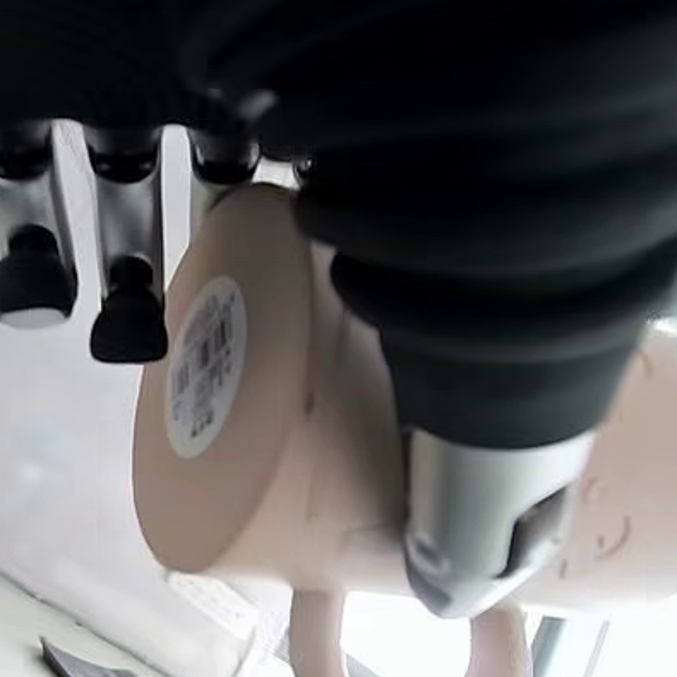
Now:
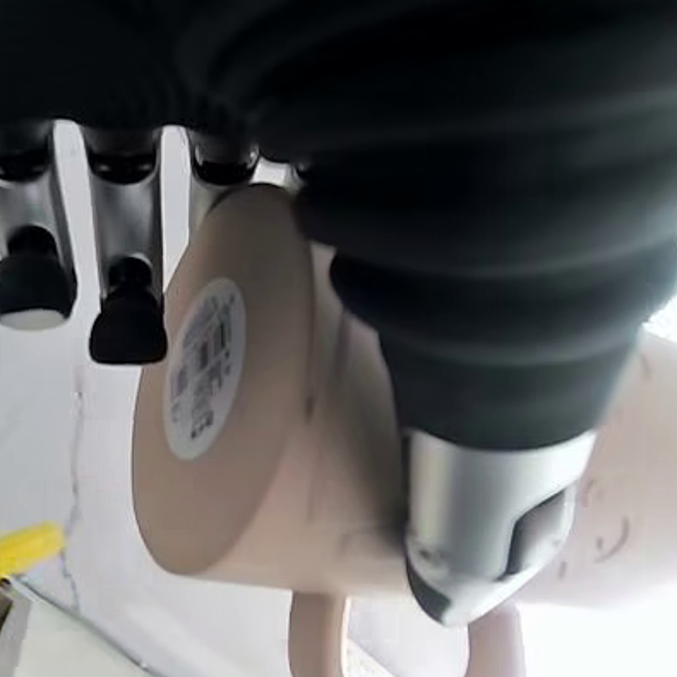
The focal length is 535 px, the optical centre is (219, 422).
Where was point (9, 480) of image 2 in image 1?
out of view
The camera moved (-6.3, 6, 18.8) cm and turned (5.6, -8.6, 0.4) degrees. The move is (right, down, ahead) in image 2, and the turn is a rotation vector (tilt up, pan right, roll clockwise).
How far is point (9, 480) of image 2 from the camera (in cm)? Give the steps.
In image 1: out of view, so can't triangulate
Depth ≈ 74.9 cm
